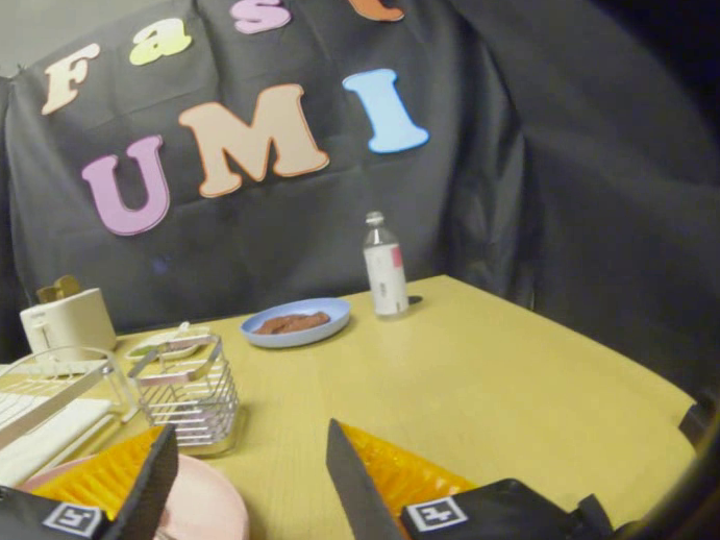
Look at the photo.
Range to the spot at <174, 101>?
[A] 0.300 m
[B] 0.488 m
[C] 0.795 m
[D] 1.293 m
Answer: [C] 0.795 m
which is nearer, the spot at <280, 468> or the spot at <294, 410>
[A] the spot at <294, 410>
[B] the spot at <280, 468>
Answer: [B] the spot at <280, 468>
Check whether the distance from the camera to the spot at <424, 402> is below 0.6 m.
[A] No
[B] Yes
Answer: [B] Yes
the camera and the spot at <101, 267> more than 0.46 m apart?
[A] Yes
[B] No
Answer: [A] Yes
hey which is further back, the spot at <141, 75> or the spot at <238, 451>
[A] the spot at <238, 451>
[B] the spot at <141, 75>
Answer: [B] the spot at <141, 75>
